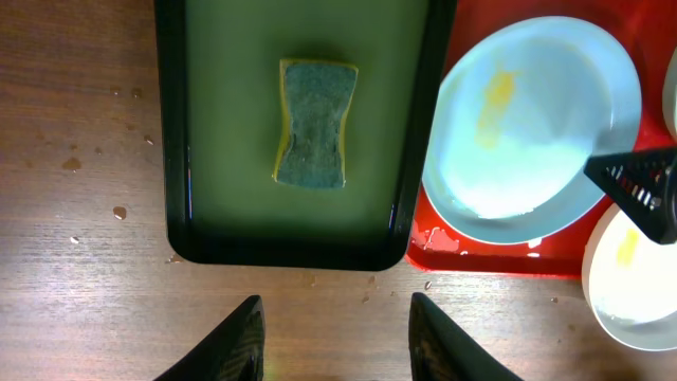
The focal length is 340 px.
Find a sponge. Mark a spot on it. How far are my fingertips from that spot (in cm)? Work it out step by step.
Where the fingertips would meet: pixel (335, 312), depth ~ 9.5 cm
Sponge: pixel (318, 83), depth ~ 24.1 cm
Ahead = object depth - fingertip depth = 24.1 - 9.5 = 14.6 cm
Right of the fingertips ~ -1.3 cm
Down from the fingertips ~ -10.9 cm
Distance = sqrt(ahead**2 + right**2 + down**2) = sqrt(14.6**2 + (-1.3)**2 + (-10.9)**2) = 18.3 cm
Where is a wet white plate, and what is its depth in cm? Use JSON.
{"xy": [540, 101], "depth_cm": 28.7}
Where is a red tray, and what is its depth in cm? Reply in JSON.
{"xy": [640, 21], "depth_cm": 27.5}
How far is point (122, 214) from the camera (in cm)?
28.9
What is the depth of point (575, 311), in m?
0.380
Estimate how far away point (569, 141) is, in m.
0.302
